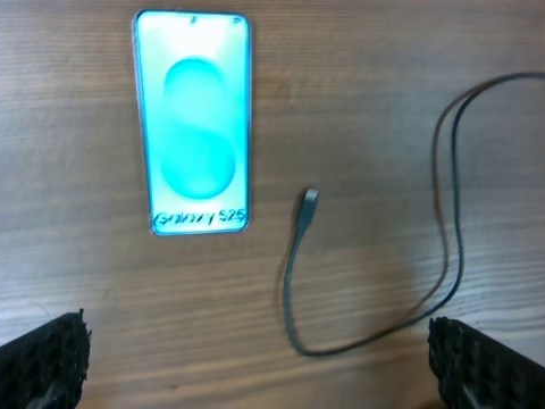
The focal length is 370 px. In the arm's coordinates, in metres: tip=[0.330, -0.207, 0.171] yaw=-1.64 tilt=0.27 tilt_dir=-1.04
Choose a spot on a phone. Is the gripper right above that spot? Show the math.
Phone: at (191, 44)
Spot straight below the gripper: (210, 179)
Error right in the image ≈ -0.009 m
Error up in the image ≈ 0.088 m
Image right, in the arm's axes = (cos(yaw), sin(yaw)) = (cos(-1.64), sin(-1.64)) = (-0.069, -0.998)
Image up, in the arm's axes = (-sin(yaw), cos(yaw)) = (0.998, -0.069)
Move = error right × image right + error up × image up = -0.009 × (-0.069, -0.998) + 0.088 × (0.998, -0.069) = (0.088, 0.003) m
New position = tip + move = (0.330, -0.207) + (0.088, 0.003) = (0.418, -0.204) m
Distance to move = √(0.088² + 0.003²) = 0.088 m
Lined up (within 0.02 m)? 0.088 ≥ 0.02, so no
